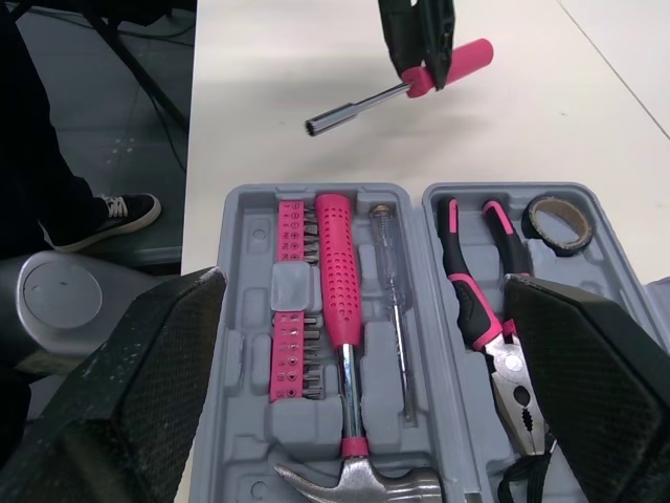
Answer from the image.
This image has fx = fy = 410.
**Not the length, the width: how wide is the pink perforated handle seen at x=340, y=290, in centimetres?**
approx. 2 centimetres

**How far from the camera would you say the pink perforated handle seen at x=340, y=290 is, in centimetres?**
approx. 23 centimetres

